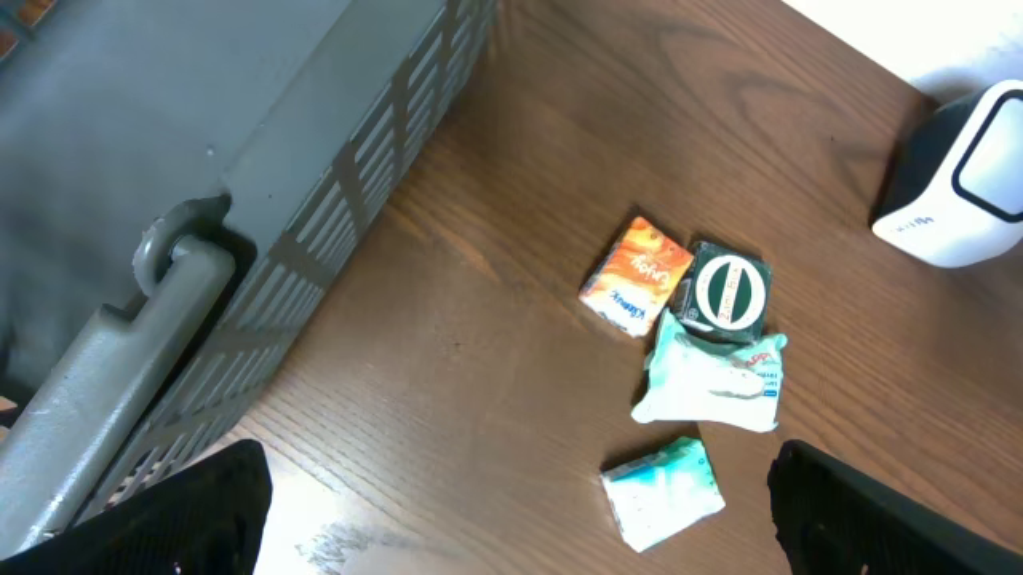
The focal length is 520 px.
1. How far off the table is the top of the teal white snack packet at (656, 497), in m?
0.033
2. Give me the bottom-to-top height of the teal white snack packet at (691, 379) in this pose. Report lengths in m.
0.037
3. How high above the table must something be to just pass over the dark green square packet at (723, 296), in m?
0.026
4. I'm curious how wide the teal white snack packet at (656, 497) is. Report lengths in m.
0.053
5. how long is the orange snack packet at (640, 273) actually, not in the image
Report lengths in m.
0.074
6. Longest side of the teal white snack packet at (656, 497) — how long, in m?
0.075
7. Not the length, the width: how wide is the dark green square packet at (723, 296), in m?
0.069
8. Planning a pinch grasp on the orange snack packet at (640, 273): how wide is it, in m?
0.052
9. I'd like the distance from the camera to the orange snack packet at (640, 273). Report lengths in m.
0.370
